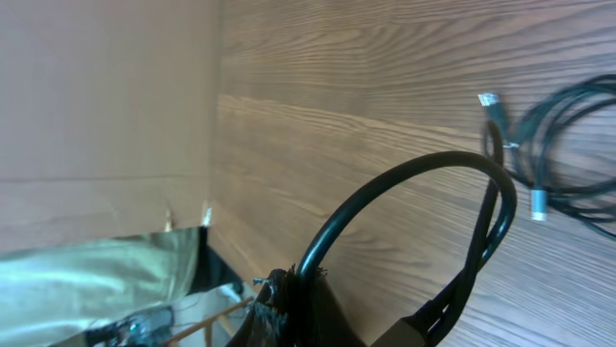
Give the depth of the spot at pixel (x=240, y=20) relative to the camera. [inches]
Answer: about 28.2 inches
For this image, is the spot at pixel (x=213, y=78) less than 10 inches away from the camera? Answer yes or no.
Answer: no
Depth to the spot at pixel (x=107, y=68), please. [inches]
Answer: about 26.6 inches
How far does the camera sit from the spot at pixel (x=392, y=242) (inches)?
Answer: about 16.6 inches
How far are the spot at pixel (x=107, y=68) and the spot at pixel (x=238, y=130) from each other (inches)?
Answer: about 12.1 inches
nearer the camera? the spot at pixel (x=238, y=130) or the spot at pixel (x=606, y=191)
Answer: the spot at pixel (x=606, y=191)
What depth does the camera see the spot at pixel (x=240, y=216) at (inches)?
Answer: about 29.4 inches
